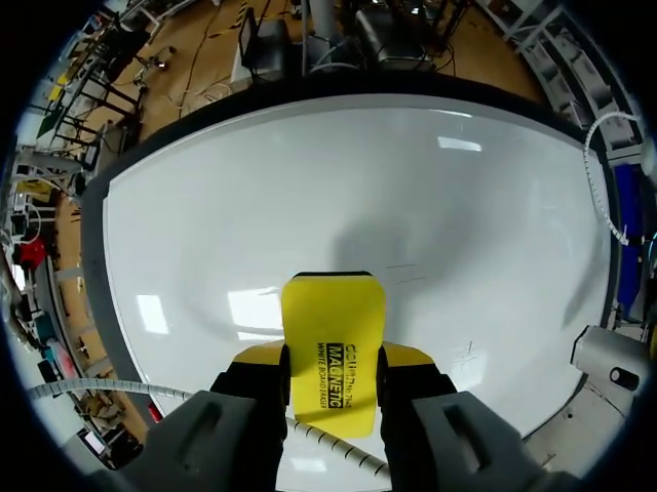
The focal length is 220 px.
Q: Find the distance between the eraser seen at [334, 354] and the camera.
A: 90 mm
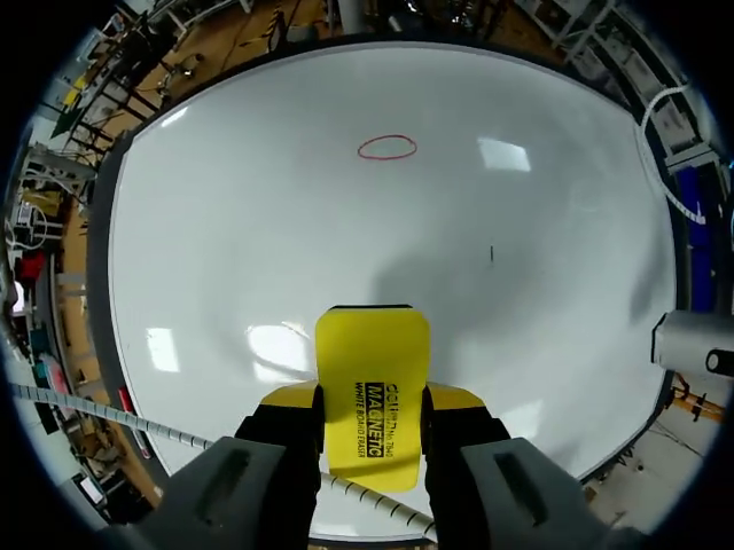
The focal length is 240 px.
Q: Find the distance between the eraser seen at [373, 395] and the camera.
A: 91 mm
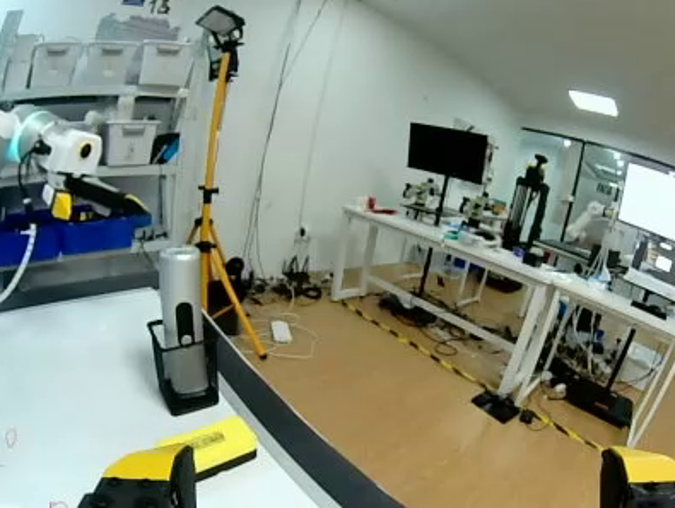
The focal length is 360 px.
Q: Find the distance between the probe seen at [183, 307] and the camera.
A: 386 mm
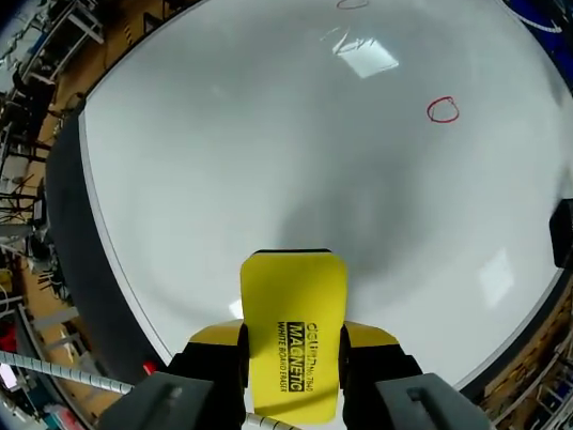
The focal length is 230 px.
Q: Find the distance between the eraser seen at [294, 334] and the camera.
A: 85 mm
